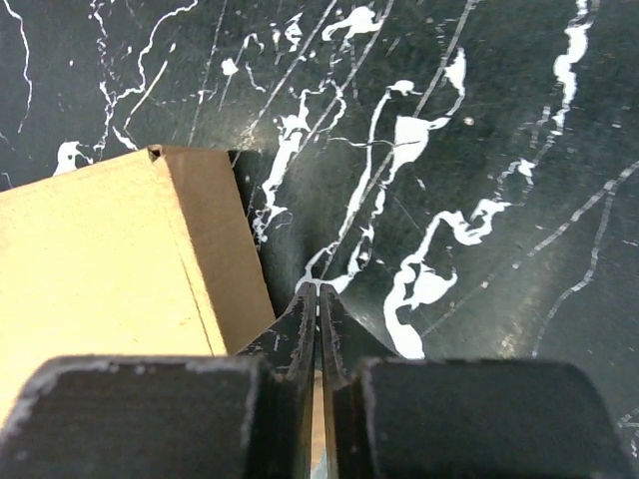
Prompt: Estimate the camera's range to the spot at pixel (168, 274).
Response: 12.8 centimetres.

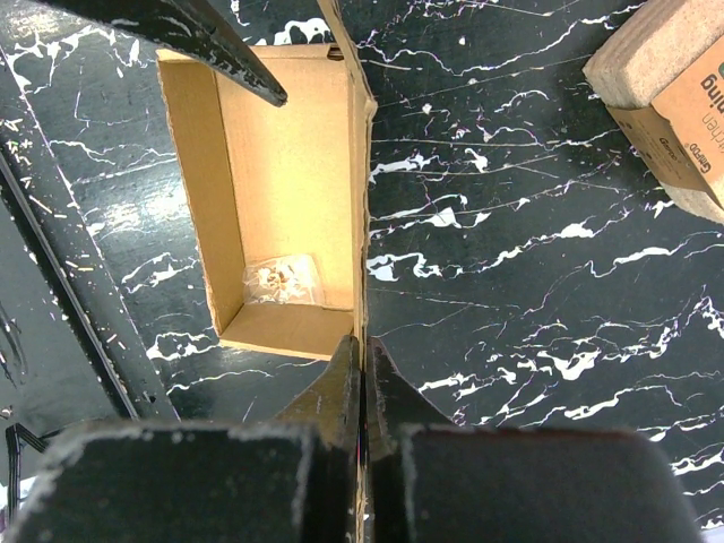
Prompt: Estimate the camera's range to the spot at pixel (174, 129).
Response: 23.7 centimetres.

